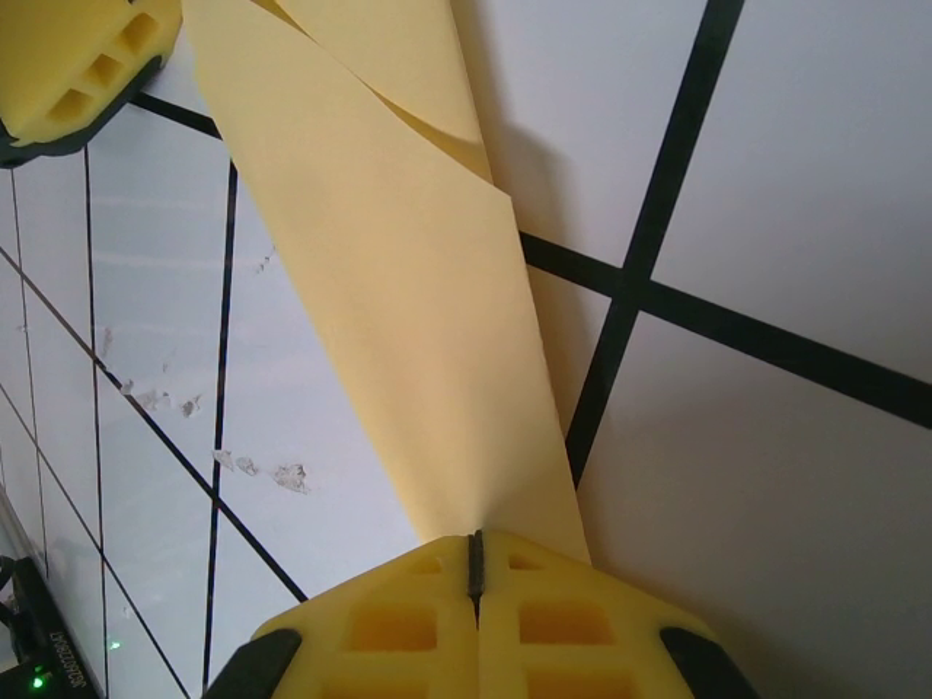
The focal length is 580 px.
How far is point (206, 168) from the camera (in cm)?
14.0
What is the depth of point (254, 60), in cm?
11.2
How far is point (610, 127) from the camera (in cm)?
7.0
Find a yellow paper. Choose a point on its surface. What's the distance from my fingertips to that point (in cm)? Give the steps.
Where the fingertips would meet: pixel (478, 568), depth ~ 9.3 cm
Yellow paper: pixel (399, 248), depth ~ 9.2 cm
Forward = object depth - fingertip depth = 9.2 - 9.3 = -0.1 cm
Right of the fingertips ~ -1.3 cm
Down from the fingertips ~ -5.2 cm
Total distance = sqrt(forward**2 + right**2 + down**2) = sqrt((-0.1)**2 + (-1.3)**2 + (-5.2)**2) = 5.4 cm
